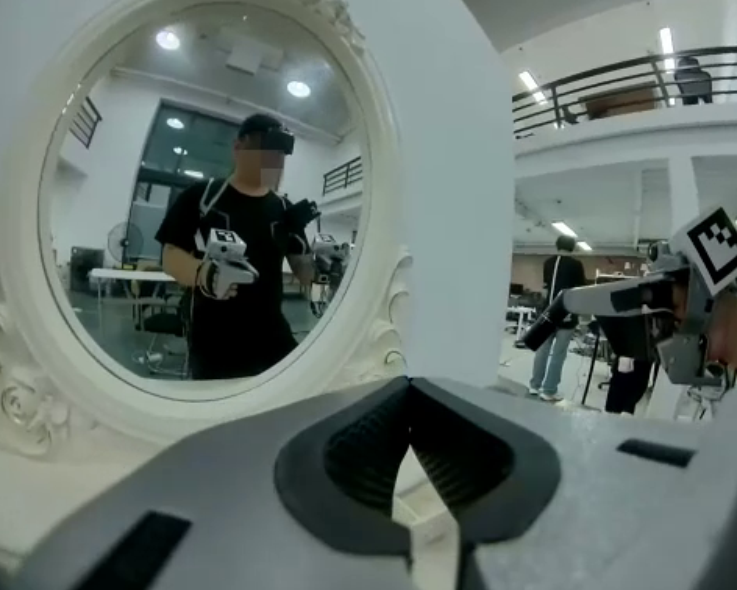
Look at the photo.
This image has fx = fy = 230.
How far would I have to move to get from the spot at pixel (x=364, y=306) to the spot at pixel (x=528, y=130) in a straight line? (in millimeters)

3566 mm.

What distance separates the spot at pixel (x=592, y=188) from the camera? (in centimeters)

211.6 cm.

